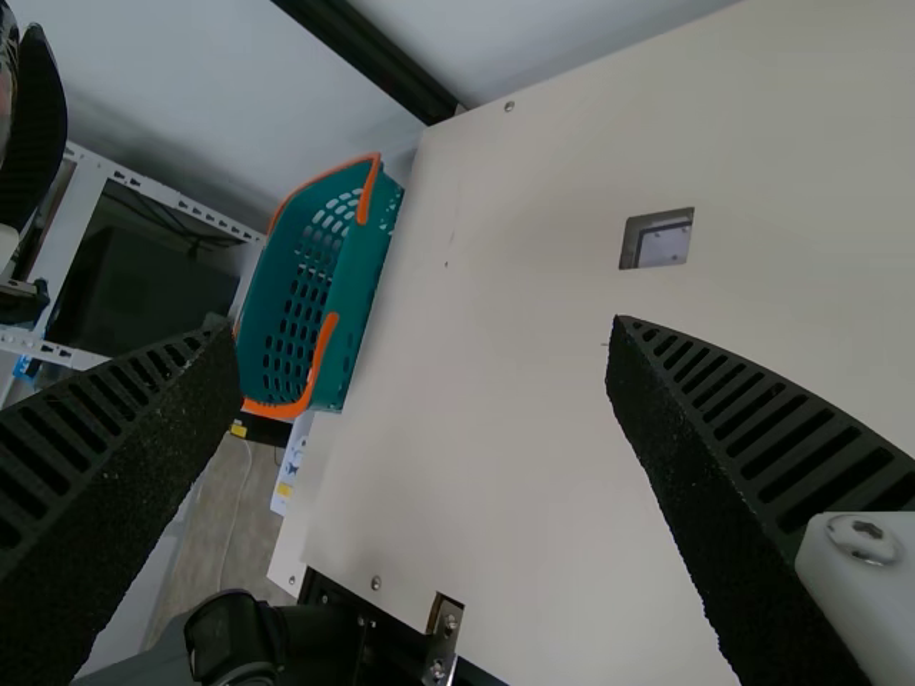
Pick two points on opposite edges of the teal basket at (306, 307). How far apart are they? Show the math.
Physical size ≈ 39.5 cm
Edges: (275, 418), (348, 163)
Apparent size = √((348 − 275)² + (418 − 163)²) = 265 px
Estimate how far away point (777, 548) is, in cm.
6.4
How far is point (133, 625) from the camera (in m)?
2.461
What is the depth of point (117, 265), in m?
1.182
